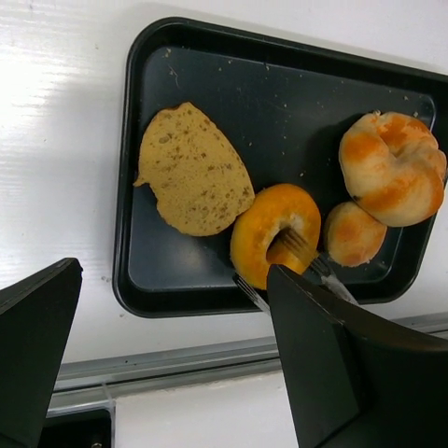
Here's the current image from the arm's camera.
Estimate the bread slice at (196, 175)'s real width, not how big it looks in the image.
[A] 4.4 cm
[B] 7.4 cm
B
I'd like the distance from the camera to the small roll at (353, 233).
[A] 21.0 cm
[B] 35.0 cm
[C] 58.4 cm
B
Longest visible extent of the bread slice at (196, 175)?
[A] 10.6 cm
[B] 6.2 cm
A
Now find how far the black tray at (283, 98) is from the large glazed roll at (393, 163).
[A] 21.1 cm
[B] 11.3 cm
B
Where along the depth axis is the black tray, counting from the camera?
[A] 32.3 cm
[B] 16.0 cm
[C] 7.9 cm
A
